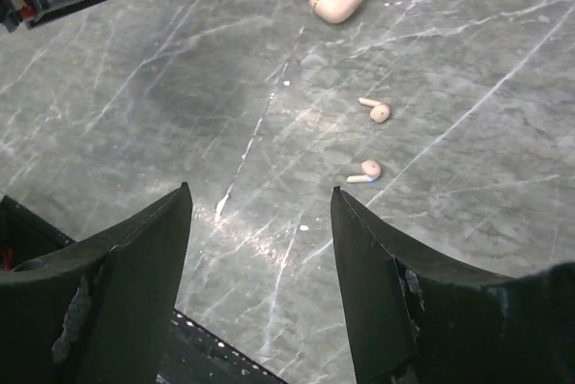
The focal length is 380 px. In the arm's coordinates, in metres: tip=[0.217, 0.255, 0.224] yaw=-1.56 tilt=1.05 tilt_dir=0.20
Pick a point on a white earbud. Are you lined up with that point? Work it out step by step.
White earbud: pixel (380, 113)
Where the gripper would land if it went straight down: (342, 203)
Error right in the image ~ 0.038 m
Error up in the image ~ 0.080 m
Image right, in the arm's axes = (cos(yaw), sin(yaw)) = (cos(-1.56), sin(-1.56)) = (0.011, -1.000)
Image up, in the arm's axes = (-sin(yaw), cos(yaw)) = (1.000, 0.011)
Move = error right * image right + error up * image up = 0.038 * (0.011, -1.000) + 0.080 * (1.000, 0.011) = (0.080, -0.037) m
New position = tip + move = (0.217, 0.255) + (0.080, -0.037) = (0.297, 0.218) m
Length of the move = sqrt(0.080**2 + (-0.037)**2) = 0.088 m
Lined up (within 0.02 m)? 0.088 >= 0.02, so no
